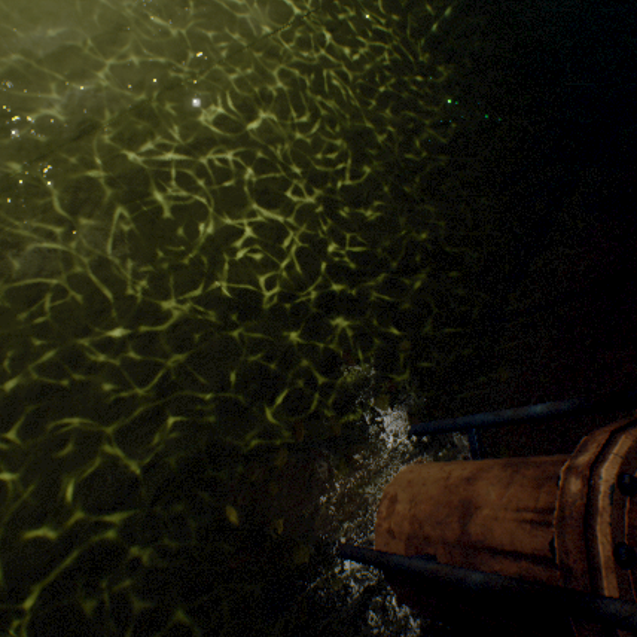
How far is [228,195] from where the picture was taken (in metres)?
8.62

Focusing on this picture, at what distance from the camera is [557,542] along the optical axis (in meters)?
2.15

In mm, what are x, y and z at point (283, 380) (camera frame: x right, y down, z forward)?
(-597, 998, 7747)

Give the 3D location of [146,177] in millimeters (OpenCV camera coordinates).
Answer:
(-2909, -2367, 7738)

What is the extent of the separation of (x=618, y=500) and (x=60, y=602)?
6.14m

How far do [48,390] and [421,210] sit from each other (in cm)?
808

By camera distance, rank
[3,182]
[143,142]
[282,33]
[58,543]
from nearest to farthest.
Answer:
[58,543] < [3,182] < [143,142] < [282,33]

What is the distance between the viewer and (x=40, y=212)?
268 inches

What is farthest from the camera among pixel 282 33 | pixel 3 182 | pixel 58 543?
pixel 282 33

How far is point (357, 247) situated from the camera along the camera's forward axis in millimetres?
9544

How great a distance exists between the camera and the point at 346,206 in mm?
9931

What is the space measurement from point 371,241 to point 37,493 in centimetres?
712

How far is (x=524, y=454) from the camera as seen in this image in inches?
237

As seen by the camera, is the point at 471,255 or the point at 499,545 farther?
the point at 471,255

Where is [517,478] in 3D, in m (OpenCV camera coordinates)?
(1.06, 0.86, 2.70)

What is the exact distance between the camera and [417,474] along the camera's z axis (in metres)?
3.46

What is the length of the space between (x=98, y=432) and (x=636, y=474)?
20.3 feet

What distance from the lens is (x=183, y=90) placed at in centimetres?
863

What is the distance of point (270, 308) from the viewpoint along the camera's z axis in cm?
814

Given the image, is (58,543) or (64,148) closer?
(58,543)

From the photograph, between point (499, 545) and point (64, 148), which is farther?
point (64, 148)

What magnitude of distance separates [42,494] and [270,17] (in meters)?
10.1

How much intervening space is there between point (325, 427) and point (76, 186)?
547 centimetres
